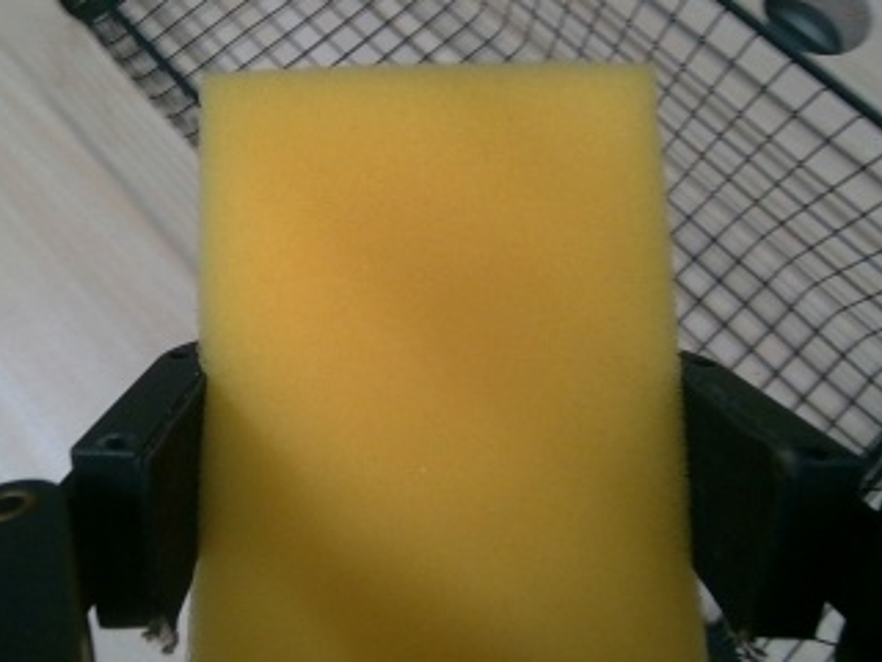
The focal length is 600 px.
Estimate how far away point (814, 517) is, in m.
0.06
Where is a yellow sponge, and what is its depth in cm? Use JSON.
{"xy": [436, 359], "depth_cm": 8.0}
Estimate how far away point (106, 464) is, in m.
0.06
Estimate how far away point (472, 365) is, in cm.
8.0
